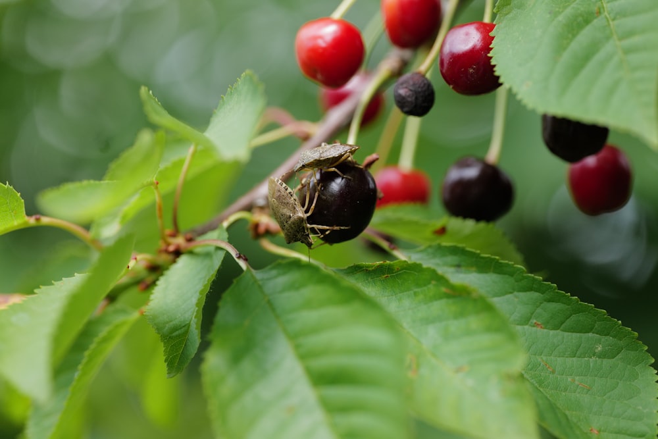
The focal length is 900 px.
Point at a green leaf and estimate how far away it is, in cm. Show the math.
Position in the image: (444, 231)
Edge pixels: (374, 214), (522, 256)
Apparent size = √((522 − 374)² + (256 − 214)²) = 154 px
True size ≈ 3.4 cm
Distance from the camera = focal length × true size / apparent size = 900 × 3.4 / 154 = 19.9 cm
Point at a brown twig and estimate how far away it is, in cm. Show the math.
Position in the image: (316, 139)
Edge pixels: (196, 235), (409, 50)
Apparent size = √((409 − 196)² + (235 − 50)²) = 282 px
True size ≈ 6.6 cm
Distance from the camera = focal length × true size / apparent size = 900 × 6.6 / 282 = 21.1 cm
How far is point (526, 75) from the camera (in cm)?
15.2
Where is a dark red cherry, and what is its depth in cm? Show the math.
Position in the image: (340, 202)
Edge pixels: (321, 239), (360, 166)
Apparent size = √((360 − 321)² + (239 − 166)²) = 83 px
True size ≈ 1.5 cm
Distance from the camera = focal length × true size / apparent size = 900 × 1.5 / 83 = 16.3 cm
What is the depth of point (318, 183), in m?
0.167
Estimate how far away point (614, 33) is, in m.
0.148
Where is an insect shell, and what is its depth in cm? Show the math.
Position in the image: (288, 212)
Edge pixels: (270, 177), (309, 247)
Apparent size = √((309 − 270)² + (247 − 177)²) = 80 px
True size ≈ 1.5 cm
Distance from the camera = focal length × true size / apparent size = 900 × 1.5 / 80 = 16.9 cm
